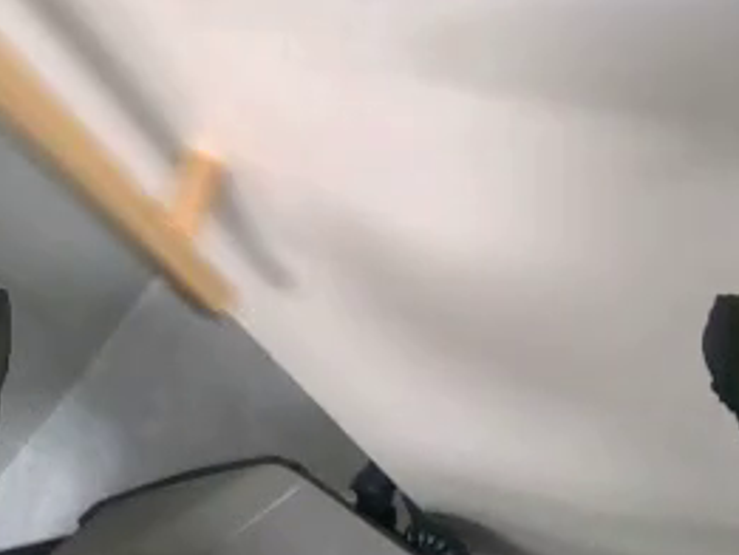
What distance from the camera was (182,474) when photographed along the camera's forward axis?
846mm

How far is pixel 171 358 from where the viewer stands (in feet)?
2.983

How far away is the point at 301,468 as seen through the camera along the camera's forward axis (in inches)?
31.40

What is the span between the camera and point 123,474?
2.885ft

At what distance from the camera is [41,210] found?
816mm

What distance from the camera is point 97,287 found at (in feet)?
2.953

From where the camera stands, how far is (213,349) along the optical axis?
898mm

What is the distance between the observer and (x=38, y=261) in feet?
2.735

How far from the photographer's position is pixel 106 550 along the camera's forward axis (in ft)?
2.578
